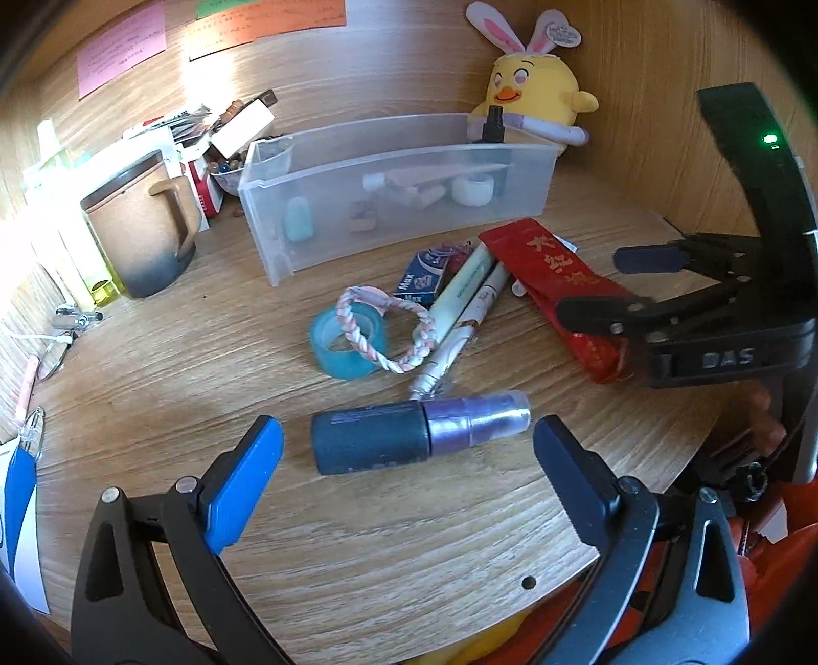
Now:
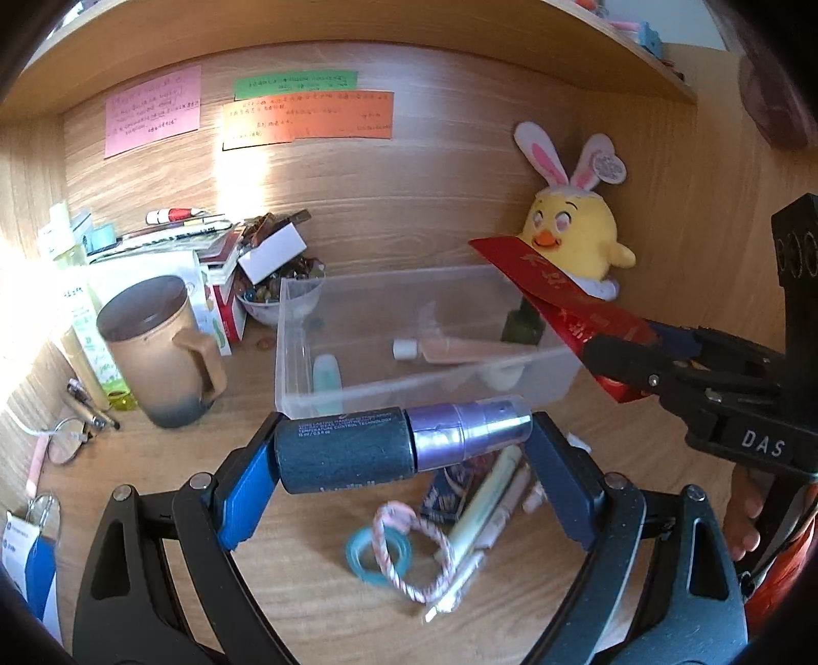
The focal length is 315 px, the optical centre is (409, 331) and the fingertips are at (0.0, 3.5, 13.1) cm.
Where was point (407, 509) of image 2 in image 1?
[378, 292]
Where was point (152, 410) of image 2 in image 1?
[129, 277]
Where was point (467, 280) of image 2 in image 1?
[431, 122]
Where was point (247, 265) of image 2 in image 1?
[219, 143]
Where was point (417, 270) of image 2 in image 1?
[381, 118]
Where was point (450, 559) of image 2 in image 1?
[433, 327]
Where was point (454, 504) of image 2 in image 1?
[431, 282]
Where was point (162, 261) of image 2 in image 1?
[140, 142]
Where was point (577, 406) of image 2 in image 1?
[558, 223]
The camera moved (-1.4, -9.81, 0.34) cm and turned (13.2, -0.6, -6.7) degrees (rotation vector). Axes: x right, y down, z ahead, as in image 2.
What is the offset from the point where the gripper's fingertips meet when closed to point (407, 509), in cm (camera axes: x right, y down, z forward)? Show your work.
Match in image 1: (378, 292)
Lens distortion: too large to triangulate
Depth ≈ 18.0 cm
Right of the camera ≈ -0.1 cm
Down from the camera ≈ 11.4 cm
From the fingertips = (right, down, depth) - fingertips = (-0.1, 11.4, 18.0) - (0.0, 3.5, 13.1) = (-0.1, 7.9, 4.9) cm
Between the fingers? no
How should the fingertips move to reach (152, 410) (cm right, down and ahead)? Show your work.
Match in image 1: (129, 277)
Lens distortion: too large to triangulate
Depth ≈ 19.6 cm
Right of the camera ≈ -22.0 cm
Down from the camera ≈ 6.7 cm
From the fingertips = (right, down, depth) - fingertips = (-22.0, 6.7, 19.6) - (0.0, 3.5, 13.1) = (-22.0, 3.2, 6.5) cm
Between the fingers? no
